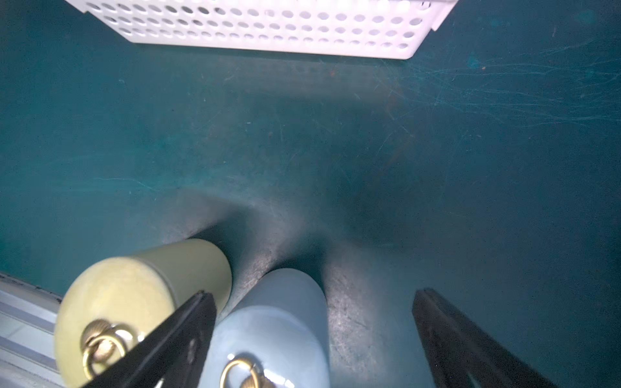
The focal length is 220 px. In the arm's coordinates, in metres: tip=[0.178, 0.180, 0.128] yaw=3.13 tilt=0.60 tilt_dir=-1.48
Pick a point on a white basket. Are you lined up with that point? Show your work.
White basket: at (378, 28)
Going straight down, the gripper lands at: (319, 257)
Error right in the picture ≈ 0.053 m
Error up in the picture ≈ 0.189 m
Picture right, in the arm's axes = (cos(yaw), sin(yaw)) = (cos(3.13), sin(3.13)) = (-1.000, 0.012)
Picture up, in the arm's axes = (-sin(yaw), cos(yaw)) = (-0.012, -1.000)
Move = error right * picture right + error up * picture up = 0.053 * (-1.000, 0.012) + 0.189 * (-0.012, -1.000) = (-0.055, -0.188) m
Goal = tip + move = (0.178, 0.180) + (-0.055, -0.188) = (0.123, -0.008) m
Distance to move = sqrt((-0.055)^2 + (-0.188)^2) = 0.196 m
Lined up (within 0.02 m)? 0.196 >= 0.02, so no
